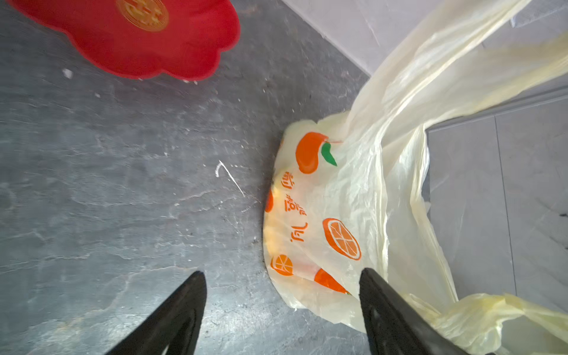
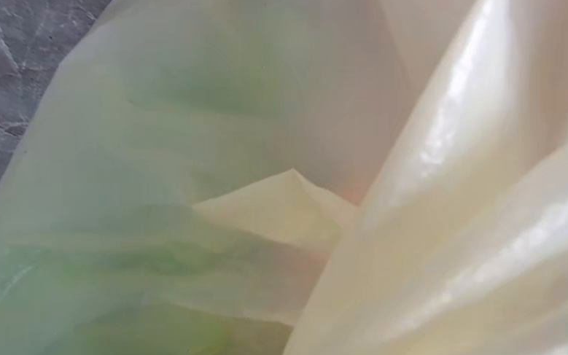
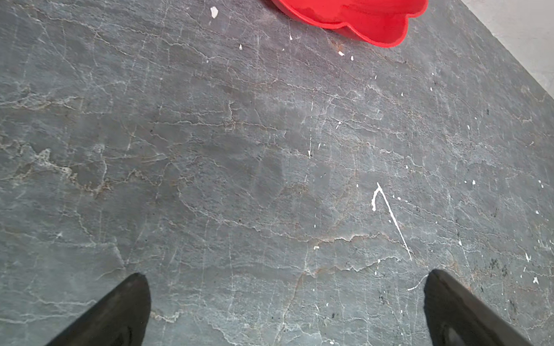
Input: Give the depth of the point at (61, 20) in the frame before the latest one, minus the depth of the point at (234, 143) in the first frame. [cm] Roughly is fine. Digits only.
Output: -18
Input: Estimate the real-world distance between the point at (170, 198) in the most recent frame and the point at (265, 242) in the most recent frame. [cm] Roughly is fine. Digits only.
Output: 7
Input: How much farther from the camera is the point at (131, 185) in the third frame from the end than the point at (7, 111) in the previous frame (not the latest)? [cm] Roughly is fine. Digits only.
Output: 10
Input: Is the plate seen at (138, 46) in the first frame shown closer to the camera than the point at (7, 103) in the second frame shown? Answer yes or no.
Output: no
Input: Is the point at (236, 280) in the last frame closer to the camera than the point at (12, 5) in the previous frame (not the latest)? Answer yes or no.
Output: no
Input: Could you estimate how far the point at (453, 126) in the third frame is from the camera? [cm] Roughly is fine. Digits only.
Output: 34
